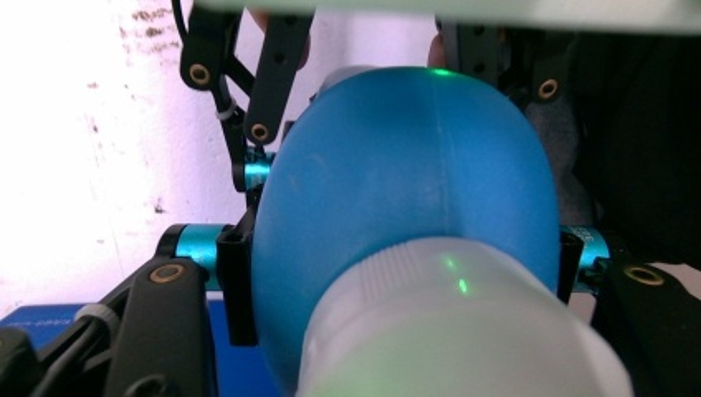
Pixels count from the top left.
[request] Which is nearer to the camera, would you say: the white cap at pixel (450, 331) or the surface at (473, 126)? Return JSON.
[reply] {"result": "white cap at pixel (450, 331)"}
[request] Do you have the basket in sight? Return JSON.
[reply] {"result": false}
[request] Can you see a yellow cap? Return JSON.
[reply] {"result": false}
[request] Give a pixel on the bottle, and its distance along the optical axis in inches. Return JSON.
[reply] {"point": [405, 191], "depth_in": 2.7}
